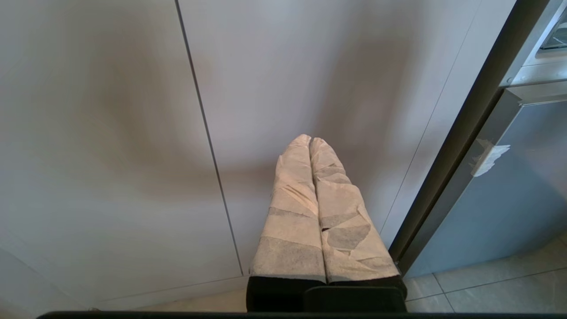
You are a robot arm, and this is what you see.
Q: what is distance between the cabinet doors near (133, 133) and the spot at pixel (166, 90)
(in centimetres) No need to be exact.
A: 10
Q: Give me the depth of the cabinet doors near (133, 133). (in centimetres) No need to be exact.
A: 45
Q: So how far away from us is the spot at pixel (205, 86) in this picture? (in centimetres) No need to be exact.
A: 43
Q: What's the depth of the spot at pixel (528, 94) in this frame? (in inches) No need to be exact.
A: 20
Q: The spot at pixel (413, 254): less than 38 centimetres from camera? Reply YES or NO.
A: NO
